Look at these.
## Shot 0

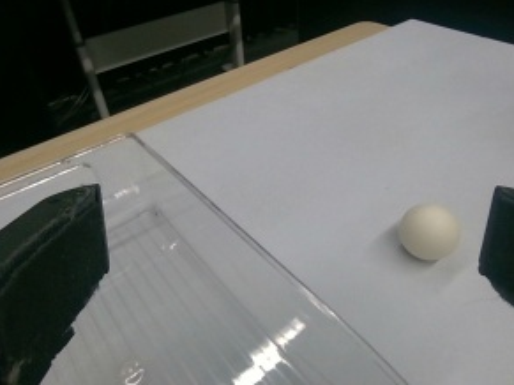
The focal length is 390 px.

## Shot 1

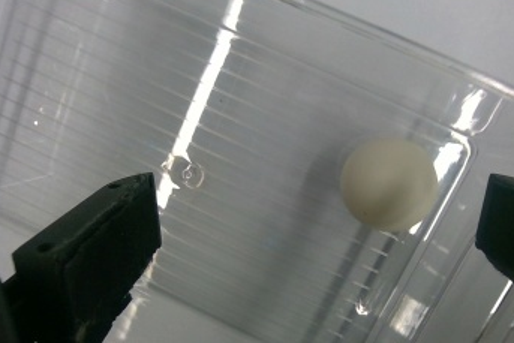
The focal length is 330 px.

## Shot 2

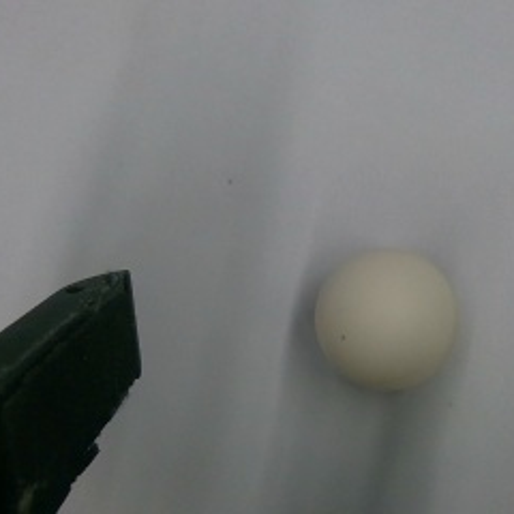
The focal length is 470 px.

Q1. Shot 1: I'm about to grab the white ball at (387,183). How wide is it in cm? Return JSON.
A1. {"answer_cm": 4.8}

